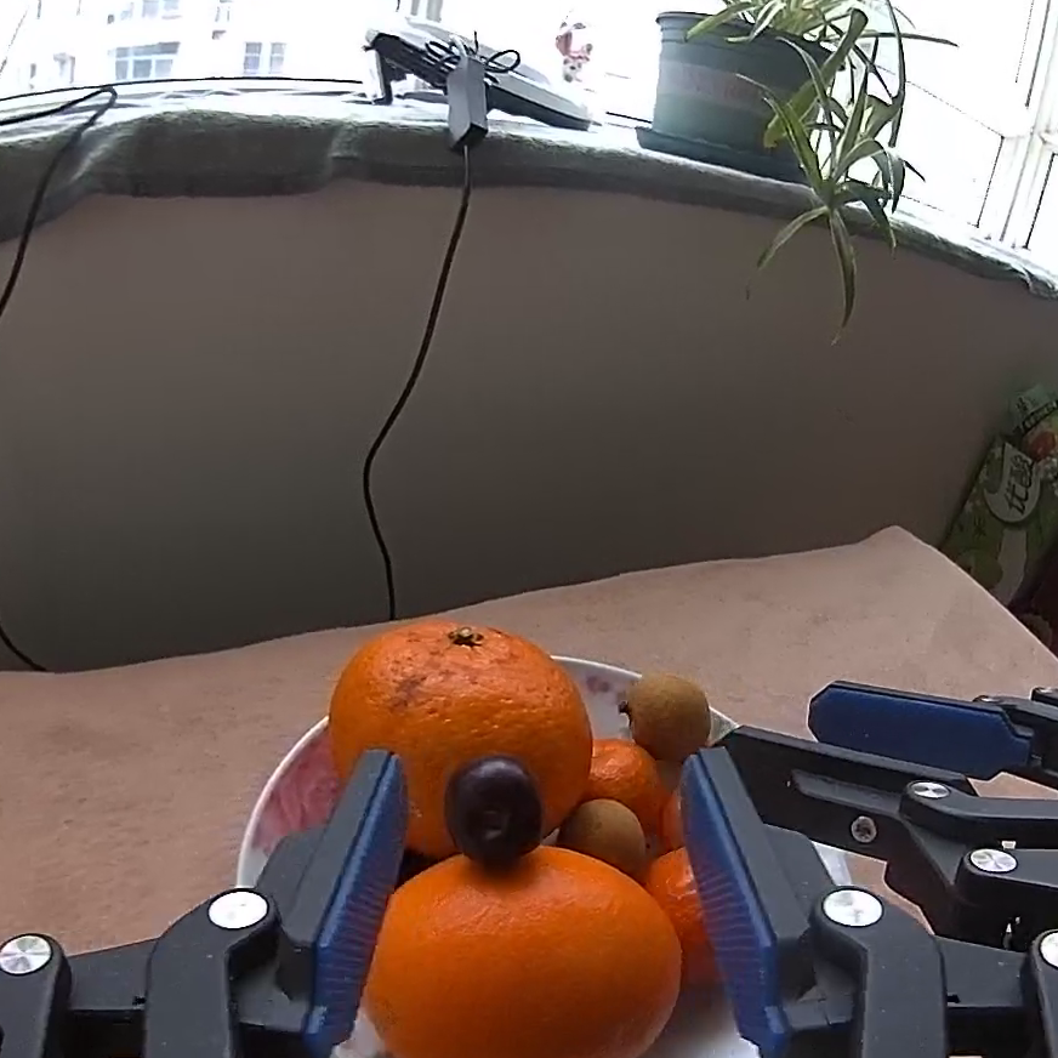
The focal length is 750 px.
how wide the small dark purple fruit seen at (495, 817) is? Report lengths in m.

0.021 m

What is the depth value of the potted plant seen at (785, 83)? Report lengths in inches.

15.7 in

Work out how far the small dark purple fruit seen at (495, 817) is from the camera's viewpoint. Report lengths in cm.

15.6 cm

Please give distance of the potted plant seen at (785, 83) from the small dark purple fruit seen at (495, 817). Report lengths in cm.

48.0 cm

